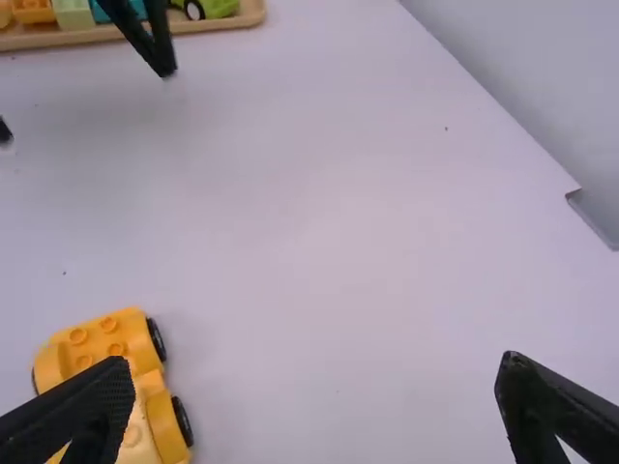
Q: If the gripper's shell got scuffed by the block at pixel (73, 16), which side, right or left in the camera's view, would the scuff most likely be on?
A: left
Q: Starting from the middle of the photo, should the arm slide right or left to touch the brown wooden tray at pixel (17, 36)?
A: left
